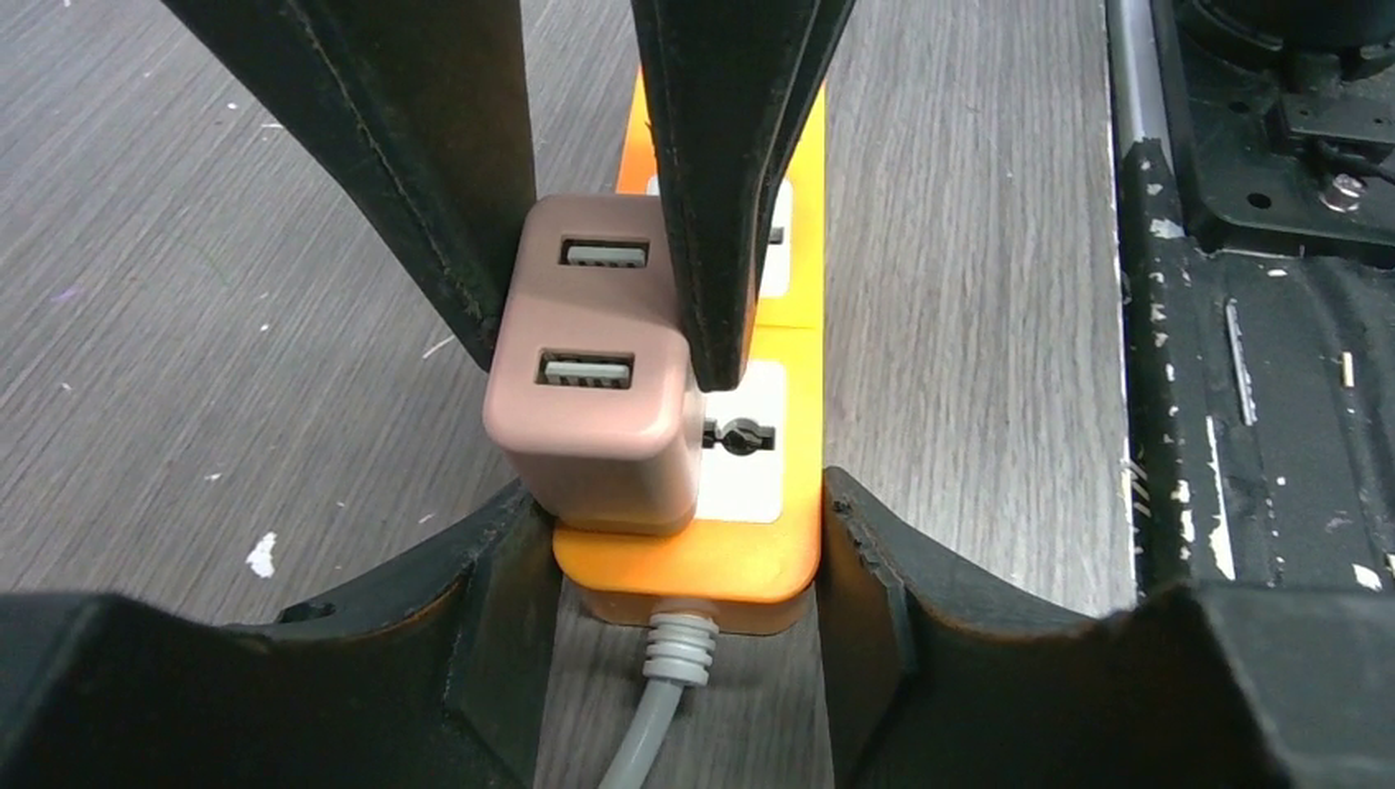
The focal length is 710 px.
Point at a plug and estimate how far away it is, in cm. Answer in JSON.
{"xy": [593, 398], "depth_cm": 9.0}
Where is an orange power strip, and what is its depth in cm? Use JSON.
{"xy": [729, 571], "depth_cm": 12.0}
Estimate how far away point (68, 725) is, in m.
0.035
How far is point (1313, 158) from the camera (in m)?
0.205
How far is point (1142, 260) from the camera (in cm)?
19.8
